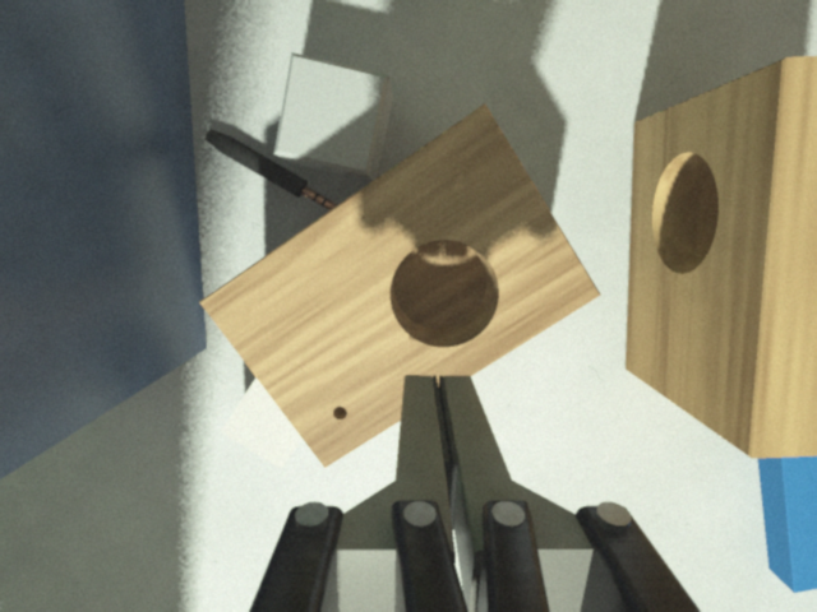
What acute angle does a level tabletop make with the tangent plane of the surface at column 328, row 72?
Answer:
approx. 1 degree
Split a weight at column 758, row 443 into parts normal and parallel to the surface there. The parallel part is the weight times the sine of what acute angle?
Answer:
approx. 2 degrees
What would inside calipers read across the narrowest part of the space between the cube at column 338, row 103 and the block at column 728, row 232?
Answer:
approx. 9.0 centimetres
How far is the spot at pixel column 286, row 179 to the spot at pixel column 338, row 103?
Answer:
approx. 3.9 centimetres
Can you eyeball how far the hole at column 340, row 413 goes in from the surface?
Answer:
approx. 0.3 centimetres
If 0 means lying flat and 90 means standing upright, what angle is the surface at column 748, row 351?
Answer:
approx. 90 degrees
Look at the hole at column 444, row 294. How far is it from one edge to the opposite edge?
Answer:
approx. 3.0 centimetres
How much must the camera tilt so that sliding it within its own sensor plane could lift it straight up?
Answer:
approx. 80 degrees
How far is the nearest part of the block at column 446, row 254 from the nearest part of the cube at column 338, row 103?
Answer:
approx. 0.5 centimetres
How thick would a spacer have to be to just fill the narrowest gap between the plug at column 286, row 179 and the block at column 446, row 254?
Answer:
approx. 0.5 centimetres
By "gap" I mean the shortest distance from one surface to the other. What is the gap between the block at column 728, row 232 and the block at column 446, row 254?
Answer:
approx. 3.4 centimetres
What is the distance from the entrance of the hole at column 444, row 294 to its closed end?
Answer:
approx. 2.3 centimetres
